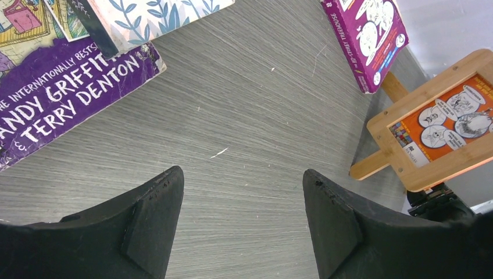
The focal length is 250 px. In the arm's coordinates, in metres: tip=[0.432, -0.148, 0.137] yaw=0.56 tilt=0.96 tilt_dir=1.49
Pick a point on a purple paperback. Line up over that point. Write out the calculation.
Purple paperback: pixel (64, 83)
Where the gripper would land: (162, 144)
Offset right in the picture ≈ -0.075 m
Offset up in the picture ≈ 0.052 m
Picture right, in the arm's axes = (cos(yaw), sin(yaw)) = (cos(0.56), sin(0.56)) = (0.847, 0.531)
Picture up, in the arm's axes = (-sin(yaw), cos(yaw)) = (-0.531, 0.847)
Move = offset right × picture right + offset up × picture up = -0.075 × (0.847, 0.531) + 0.052 × (-0.531, 0.847) = (-0.091, 0.004) m
New position = tip + move = (0.432, -0.148) + (-0.091, 0.004) = (0.341, -0.144) m
Distance to move = √((-0.091)² + 0.004²) = 0.091 m
Lined up before the move (within 0.02 m)? 0.091 ≥ 0.02, so no
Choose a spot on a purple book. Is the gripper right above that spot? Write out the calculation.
Purple book: pixel (365, 20)
Where the gripper would land: (162, 144)
Offset right in the picture ≈ 0.306 m
Offset up in the picture ≈ 0.162 m
Picture right, in the arm's axes = (cos(yaw), sin(yaw)) = (cos(0.56), sin(0.56)) = (0.847, 0.531)
Picture up, in the arm's axes = (-sin(yaw), cos(yaw)) = (-0.531, 0.847)
Move = offset right × picture right + offset up × picture up = 0.306 × (0.847, 0.531) + 0.162 × (-0.531, 0.847) = (0.173, 0.300) m
New position = tip + move = (0.432, -0.148) + (0.173, 0.300) = (0.605, 0.152) m
Distance to move = √(0.173² + 0.300²) = 0.346 m
Lined up (within 0.02 m)? 0.346 ≥ 0.02, so no
